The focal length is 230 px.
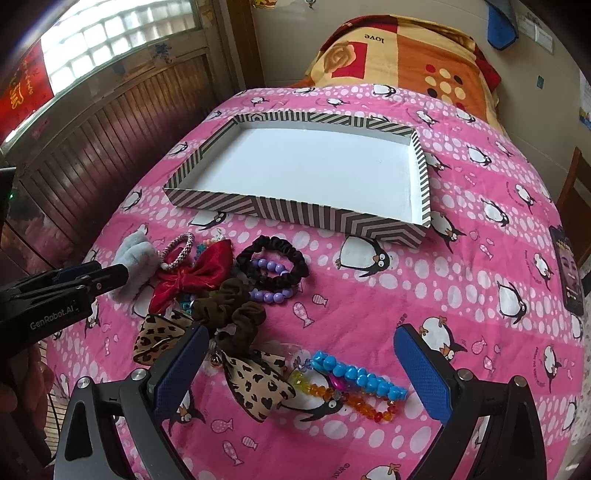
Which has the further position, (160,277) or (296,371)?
(160,277)

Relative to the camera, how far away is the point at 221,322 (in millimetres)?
159

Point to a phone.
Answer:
(569, 273)

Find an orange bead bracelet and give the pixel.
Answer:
(355,399)

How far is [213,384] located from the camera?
0.548ft

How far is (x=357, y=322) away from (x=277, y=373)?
79 millimetres

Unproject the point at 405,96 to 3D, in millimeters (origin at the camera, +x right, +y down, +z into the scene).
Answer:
(230, -354, 352)

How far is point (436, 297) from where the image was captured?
0.188m

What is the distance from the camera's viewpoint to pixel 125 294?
19.9 centimetres

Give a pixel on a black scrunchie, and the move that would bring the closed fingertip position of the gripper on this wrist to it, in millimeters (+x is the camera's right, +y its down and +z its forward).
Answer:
(273, 266), offset (-24, -32, 88)

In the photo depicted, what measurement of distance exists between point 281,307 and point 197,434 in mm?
143

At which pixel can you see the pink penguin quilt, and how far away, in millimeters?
[480, 295], 180 millimeters

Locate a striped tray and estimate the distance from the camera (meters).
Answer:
[296,214], 0.230 meters

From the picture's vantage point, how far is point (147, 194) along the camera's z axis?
31.4cm

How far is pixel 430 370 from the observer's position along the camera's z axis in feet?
0.227

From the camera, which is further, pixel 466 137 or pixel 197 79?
pixel 197 79

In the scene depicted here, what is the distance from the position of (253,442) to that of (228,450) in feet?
0.081

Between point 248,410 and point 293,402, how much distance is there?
4.1cm

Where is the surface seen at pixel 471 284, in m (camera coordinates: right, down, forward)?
(0.183, 0.024, 0.189)

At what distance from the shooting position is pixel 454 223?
9.09 inches

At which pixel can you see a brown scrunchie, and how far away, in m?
[233, 307], 0.170 m

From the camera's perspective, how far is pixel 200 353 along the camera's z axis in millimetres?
96

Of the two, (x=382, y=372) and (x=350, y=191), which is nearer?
(x=382, y=372)
